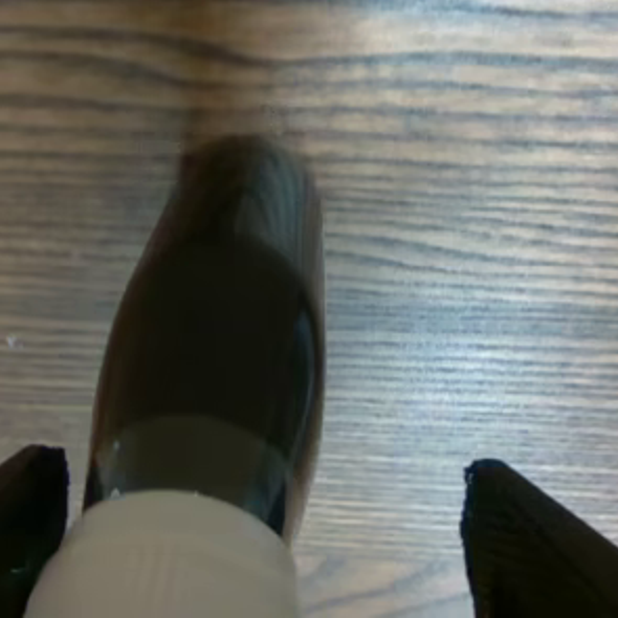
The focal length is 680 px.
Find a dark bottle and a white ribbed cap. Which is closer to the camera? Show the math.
Dark bottle: at (210, 390), depth ≈ 8.4 cm
White ribbed cap: at (168, 554), depth ≈ 6.2 cm
Comparison: 6.2 < 8.4
Closer to the camera: white ribbed cap
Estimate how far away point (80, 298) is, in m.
0.17
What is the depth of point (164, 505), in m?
0.07
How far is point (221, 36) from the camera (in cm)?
13.9
